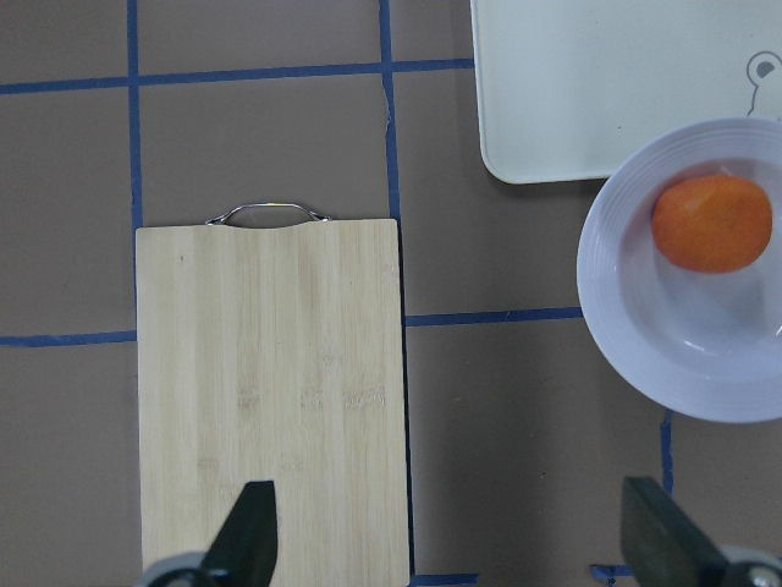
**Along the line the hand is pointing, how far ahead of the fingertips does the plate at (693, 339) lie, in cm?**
The plate at (693, 339): 33.2 cm.

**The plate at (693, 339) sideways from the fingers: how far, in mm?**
244 mm right, approximately.

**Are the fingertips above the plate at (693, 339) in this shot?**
No.

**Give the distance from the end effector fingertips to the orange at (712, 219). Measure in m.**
Distance is 0.363 m.

